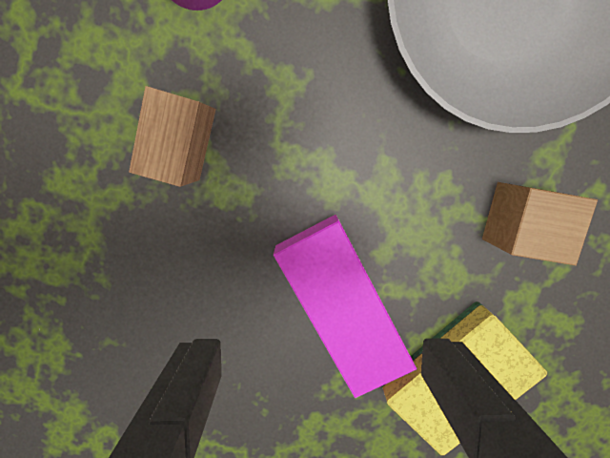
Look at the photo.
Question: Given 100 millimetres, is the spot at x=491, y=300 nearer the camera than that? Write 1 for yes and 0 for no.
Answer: 0

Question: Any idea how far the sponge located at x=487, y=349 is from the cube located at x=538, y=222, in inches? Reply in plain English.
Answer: A straight line from the sponge located at x=487, y=349 to the cube located at x=538, y=222 would be 3.6 inches long.

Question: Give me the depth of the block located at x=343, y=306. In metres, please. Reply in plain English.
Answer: The distance from the camera to the block located at x=343, y=306 is 0.253 metres.

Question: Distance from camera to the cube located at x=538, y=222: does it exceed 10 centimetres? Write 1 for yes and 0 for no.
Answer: 1

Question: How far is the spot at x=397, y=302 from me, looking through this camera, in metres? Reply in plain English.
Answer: The spot at x=397, y=302 has a depth from the camera of 0.280 metres.

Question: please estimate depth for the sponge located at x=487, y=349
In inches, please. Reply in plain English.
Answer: Measured from the camera, the sponge located at x=487, y=349 is 10.2 inches away.

